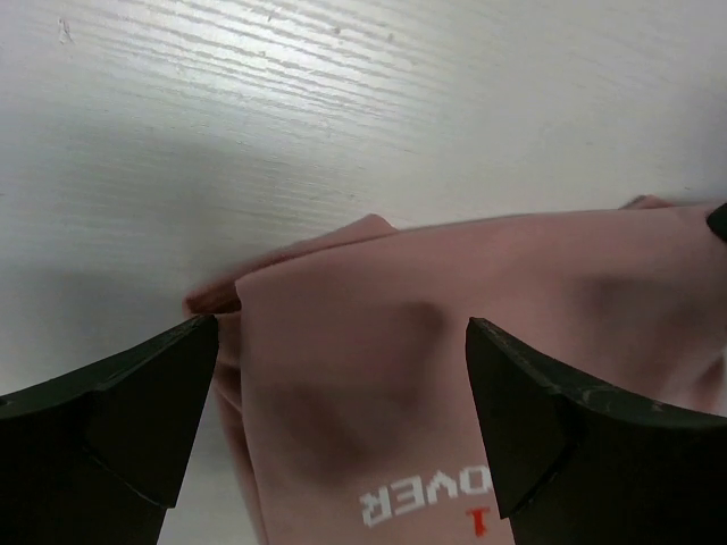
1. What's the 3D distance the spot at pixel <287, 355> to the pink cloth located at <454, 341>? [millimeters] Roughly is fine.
63 millimetres
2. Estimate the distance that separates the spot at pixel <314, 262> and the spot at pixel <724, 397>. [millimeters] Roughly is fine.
213 millimetres
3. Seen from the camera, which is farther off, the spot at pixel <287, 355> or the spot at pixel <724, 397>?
the spot at pixel <724, 397>
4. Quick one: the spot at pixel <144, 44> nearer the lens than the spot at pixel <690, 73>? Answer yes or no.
yes
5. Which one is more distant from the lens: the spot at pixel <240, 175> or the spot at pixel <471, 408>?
the spot at pixel <471, 408>
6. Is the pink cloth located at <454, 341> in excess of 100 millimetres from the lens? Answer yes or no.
yes
